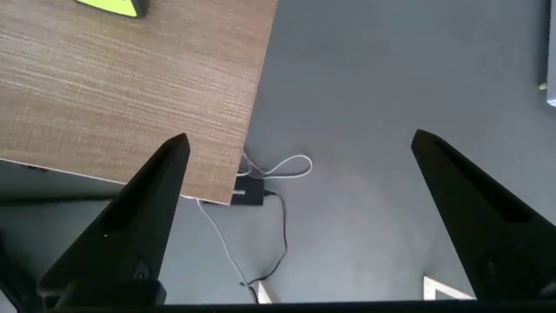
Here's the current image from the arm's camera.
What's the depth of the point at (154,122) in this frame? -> 10.8 inches or so.
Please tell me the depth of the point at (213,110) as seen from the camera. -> The depth is 11.5 inches.
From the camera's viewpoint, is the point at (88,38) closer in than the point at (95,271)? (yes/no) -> no
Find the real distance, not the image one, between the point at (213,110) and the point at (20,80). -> My estimate is 6.5 inches.
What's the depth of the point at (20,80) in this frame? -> That's 9.7 inches.
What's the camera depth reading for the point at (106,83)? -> Approximately 10.4 inches.
